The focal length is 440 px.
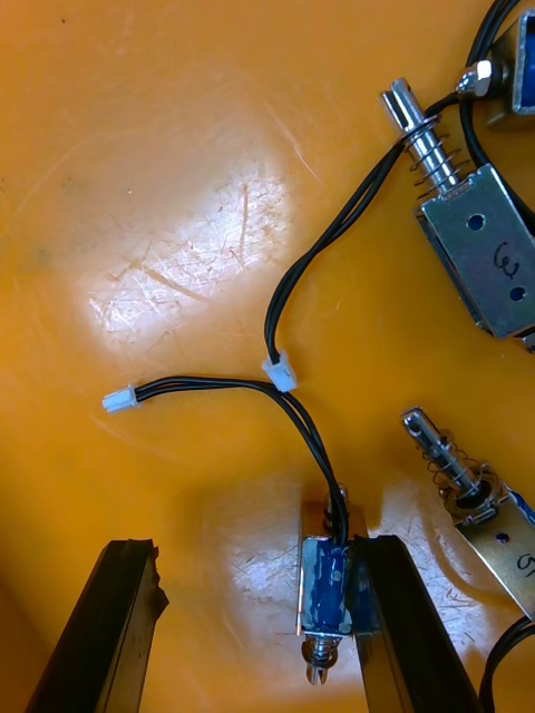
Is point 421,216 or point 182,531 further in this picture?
point 182,531

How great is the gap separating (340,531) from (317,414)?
0.090ft

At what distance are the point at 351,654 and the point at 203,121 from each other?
145 millimetres

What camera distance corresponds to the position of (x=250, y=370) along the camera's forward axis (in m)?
0.107

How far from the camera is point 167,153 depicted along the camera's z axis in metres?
0.098

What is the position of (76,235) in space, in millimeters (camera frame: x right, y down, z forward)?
(-44, -27, 106)

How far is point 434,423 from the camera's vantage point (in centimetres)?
10.3

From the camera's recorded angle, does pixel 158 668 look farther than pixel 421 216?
Yes

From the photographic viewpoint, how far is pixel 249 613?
125mm

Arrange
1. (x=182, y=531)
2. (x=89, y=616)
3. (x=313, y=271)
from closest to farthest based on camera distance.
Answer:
(x=89, y=616), (x=313, y=271), (x=182, y=531)

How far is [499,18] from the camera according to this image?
7.9cm

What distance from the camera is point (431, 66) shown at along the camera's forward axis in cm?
8.5

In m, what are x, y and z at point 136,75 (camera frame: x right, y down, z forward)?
(-0.026, -0.059, 0.095)

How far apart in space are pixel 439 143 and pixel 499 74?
1.4 centimetres

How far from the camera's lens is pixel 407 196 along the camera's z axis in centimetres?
9.2

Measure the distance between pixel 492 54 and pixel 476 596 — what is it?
124 millimetres

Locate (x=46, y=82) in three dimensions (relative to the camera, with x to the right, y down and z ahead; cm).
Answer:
(-4.8, -6.0, 9.9)

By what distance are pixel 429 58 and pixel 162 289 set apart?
7.4 cm

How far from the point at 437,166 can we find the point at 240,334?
0.054 m

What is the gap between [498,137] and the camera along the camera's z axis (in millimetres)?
87

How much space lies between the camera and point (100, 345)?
112mm

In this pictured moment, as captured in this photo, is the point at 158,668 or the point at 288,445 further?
the point at 158,668

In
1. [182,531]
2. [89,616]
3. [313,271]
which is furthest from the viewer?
[182,531]
